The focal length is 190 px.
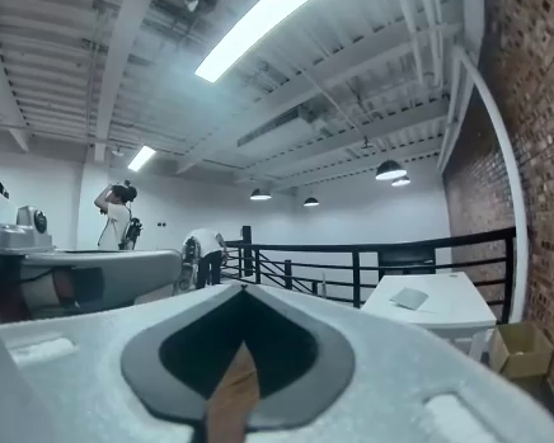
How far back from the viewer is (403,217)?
5.475 meters

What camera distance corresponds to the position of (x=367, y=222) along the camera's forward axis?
19.648ft

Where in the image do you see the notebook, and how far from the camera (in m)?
(409, 298), 0.919 m

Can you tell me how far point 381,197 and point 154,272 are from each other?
6529 mm

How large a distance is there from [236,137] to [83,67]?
2.372 metres

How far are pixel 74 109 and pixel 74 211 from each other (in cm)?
211.8

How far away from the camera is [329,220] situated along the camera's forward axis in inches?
257.90

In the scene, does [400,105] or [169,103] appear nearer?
[169,103]

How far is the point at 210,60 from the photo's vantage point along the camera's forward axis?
1.023 meters

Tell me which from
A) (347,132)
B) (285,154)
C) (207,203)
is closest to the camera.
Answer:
(347,132)

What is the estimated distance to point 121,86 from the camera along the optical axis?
5.125 ft

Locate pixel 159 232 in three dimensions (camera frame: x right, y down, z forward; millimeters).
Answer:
(-2759, 344, 4083)

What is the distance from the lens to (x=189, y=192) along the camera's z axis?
462.4 cm

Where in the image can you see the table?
(446, 306)

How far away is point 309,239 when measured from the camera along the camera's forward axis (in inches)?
274.60

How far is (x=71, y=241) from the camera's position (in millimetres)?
2618

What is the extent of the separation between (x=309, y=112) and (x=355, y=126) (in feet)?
2.380

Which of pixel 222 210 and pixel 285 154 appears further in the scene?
pixel 222 210

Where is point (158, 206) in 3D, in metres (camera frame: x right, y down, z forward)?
(-2.806, -0.298, 4.041)
